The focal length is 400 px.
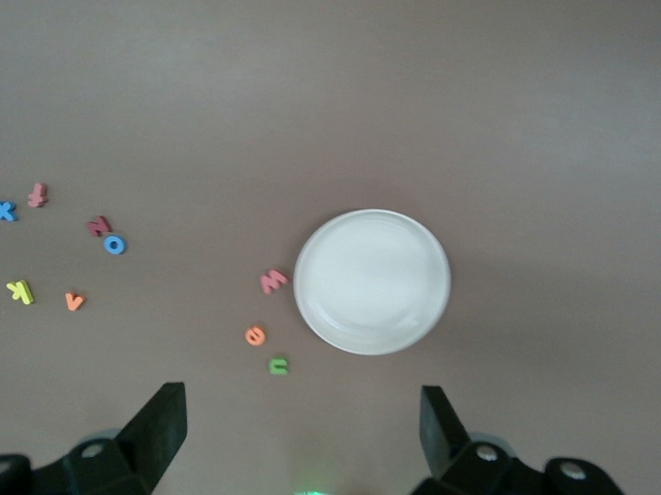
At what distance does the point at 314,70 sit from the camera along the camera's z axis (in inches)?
18.78

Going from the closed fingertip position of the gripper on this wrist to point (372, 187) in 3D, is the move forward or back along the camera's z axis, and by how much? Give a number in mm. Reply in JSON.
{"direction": "forward", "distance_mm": 346}

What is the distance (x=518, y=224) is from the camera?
1.700ft

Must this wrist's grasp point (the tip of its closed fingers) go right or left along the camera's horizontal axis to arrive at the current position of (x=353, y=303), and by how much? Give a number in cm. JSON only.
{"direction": "right", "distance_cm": 3.9}

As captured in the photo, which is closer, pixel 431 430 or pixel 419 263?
pixel 431 430

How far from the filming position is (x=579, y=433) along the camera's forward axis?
594 millimetres

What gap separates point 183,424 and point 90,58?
0.502 m

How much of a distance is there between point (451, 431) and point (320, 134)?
43.0 centimetres

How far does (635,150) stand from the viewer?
0.492 metres

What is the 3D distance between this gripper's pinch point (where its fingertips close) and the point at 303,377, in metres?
0.439

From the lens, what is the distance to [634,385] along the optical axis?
22.51 inches

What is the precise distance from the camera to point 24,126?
500 mm

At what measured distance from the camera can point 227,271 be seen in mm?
543

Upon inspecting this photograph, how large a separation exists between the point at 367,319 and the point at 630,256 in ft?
1.180

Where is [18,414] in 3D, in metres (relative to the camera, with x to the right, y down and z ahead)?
(-0.480, 0.252, 0.605)

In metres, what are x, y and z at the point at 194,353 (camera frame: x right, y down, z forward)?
(-0.200, 0.151, 0.576)

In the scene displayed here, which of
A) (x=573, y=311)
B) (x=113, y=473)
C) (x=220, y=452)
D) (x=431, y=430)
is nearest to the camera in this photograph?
(x=113, y=473)

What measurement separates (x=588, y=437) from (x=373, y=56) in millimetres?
626

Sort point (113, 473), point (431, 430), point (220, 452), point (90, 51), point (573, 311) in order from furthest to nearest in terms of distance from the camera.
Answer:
point (220, 452) > point (573, 311) > point (90, 51) > point (431, 430) > point (113, 473)

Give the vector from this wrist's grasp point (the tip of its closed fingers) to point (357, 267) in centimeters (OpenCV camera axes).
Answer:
(4.4, -3.5, 36.9)

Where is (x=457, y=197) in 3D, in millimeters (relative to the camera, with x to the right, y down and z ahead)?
(159, -66, 511)

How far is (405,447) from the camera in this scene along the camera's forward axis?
1.995 feet

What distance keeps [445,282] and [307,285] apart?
181 millimetres

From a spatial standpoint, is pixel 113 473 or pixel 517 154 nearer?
pixel 113 473

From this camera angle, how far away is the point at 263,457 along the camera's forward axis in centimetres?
61.9

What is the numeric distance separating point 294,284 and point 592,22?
47.8 cm

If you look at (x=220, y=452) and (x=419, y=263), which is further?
(x=220, y=452)
